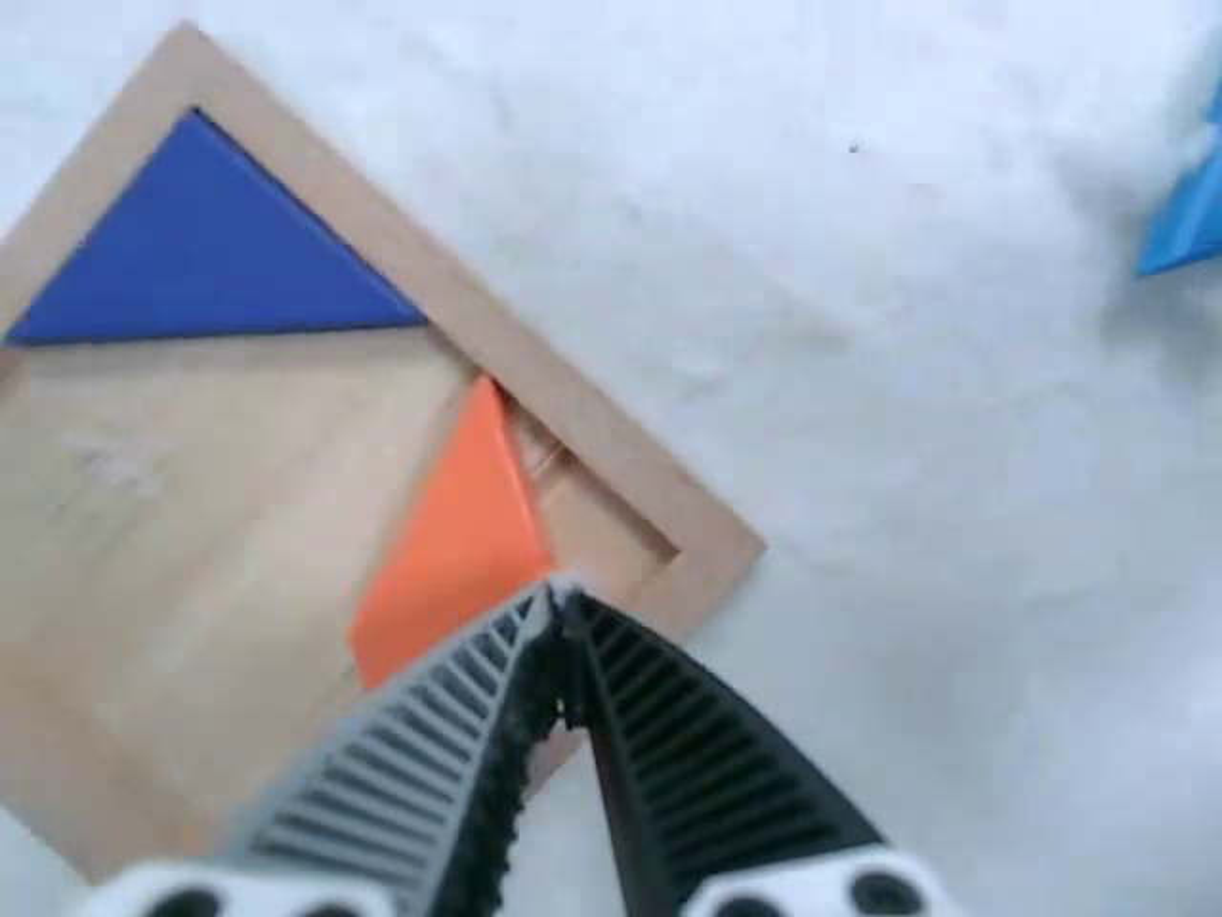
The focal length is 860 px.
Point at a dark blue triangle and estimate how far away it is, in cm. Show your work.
Position in the image: (212, 251)
Edge pixels: (207, 116), (217, 336)
Span in the image = √((217 − 207)² + (336 − 116)²) = 220 px
Physical span ≈ 3.5 cm
Distance = focal length × physical span / span in the image = 860 × 3.5 / 220 = 13.7 cm
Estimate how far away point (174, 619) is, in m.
0.148
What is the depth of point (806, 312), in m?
0.138
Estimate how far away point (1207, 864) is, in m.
0.141
